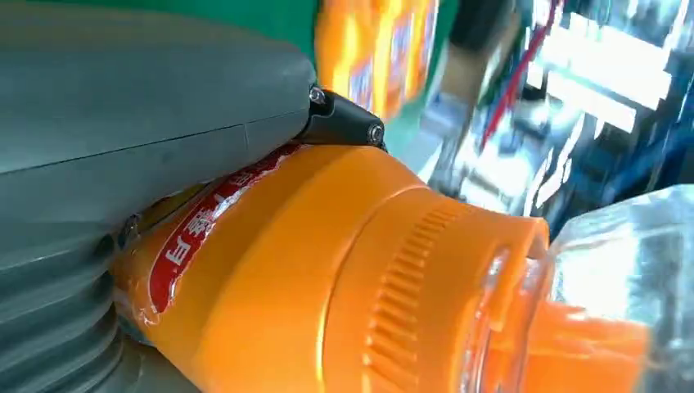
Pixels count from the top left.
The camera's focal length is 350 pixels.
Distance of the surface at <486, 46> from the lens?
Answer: approx. 88.1 centimeters
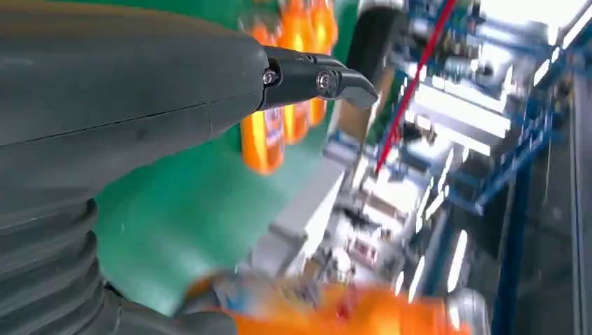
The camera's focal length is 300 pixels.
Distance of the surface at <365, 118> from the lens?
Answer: approx. 111.2 centimeters
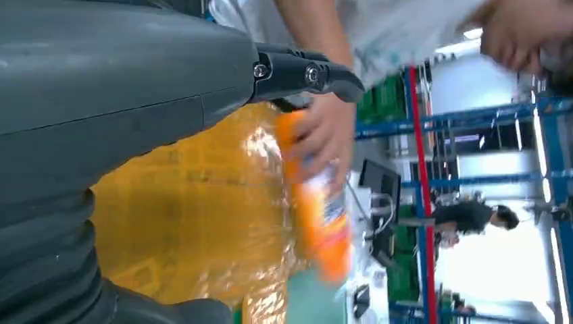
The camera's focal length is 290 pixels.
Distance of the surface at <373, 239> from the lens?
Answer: approx. 101.7 centimeters
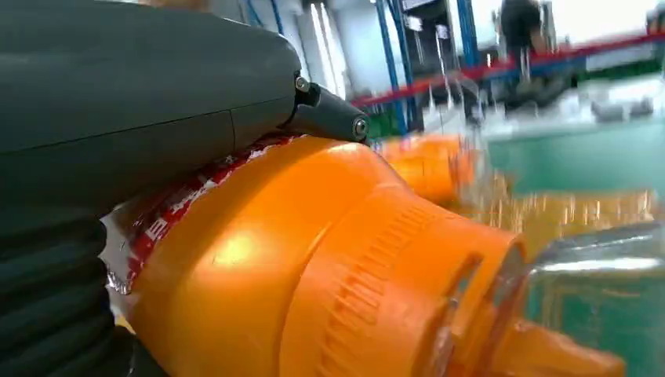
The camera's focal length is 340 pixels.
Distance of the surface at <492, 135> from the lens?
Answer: approx. 67.8 centimeters
